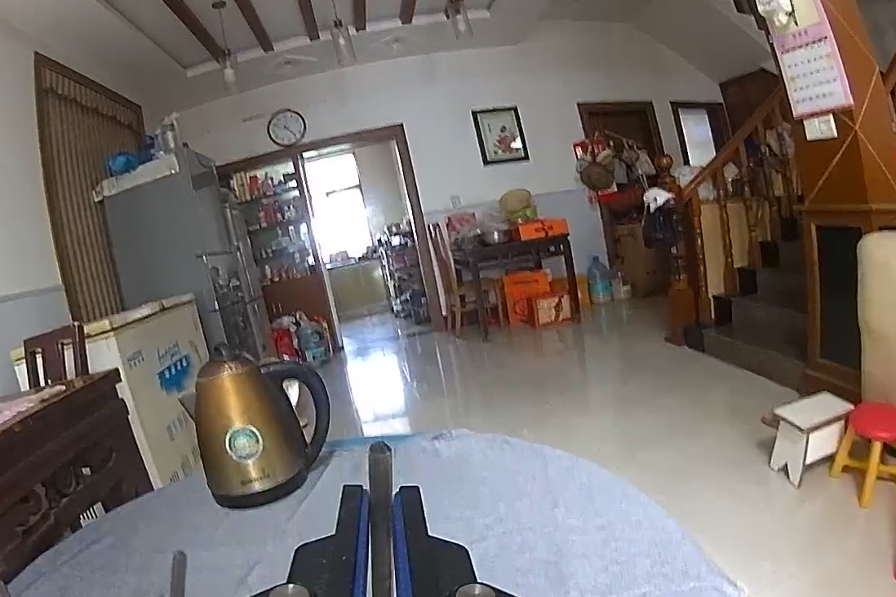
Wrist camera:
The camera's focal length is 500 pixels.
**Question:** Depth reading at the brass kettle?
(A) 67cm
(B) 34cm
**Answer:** A

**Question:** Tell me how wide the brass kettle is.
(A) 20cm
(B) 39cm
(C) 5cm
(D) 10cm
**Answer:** A

